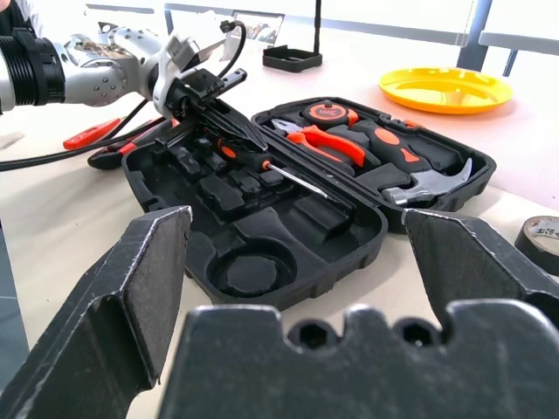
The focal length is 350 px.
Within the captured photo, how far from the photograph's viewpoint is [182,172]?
1.113ft

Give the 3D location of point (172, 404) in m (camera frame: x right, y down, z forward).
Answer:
(-0.012, 0.023, 0.039)

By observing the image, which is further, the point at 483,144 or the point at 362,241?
the point at 483,144

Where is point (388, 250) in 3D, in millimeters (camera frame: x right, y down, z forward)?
(86, 34, 270)

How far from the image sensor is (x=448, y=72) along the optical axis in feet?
1.952

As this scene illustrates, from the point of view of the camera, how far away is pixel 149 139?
1.338 feet

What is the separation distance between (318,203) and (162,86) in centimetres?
18.5

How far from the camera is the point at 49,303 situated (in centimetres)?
23.3

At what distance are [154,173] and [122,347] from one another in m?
0.303

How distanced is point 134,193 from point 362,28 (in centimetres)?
92.9

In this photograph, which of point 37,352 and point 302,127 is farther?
point 302,127

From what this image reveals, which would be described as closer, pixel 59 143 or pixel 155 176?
pixel 155 176

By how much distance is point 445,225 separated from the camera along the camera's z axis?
8.2 centimetres

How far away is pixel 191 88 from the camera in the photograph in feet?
1.066

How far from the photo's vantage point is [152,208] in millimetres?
269

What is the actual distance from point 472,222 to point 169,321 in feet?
0.234

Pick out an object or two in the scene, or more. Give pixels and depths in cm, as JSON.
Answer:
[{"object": "screwdriver", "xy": [263, 166], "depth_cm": 33.3}]

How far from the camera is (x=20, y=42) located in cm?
29.1
